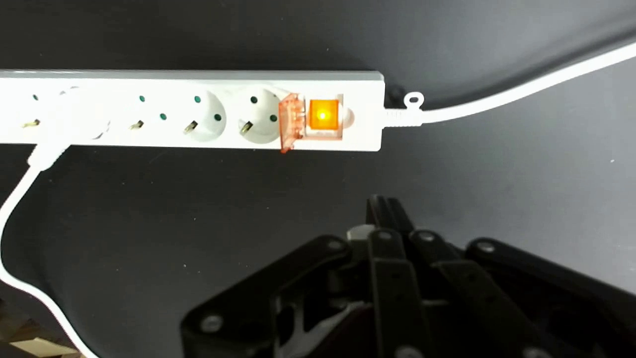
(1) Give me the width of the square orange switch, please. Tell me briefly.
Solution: 2.0 cm or so.
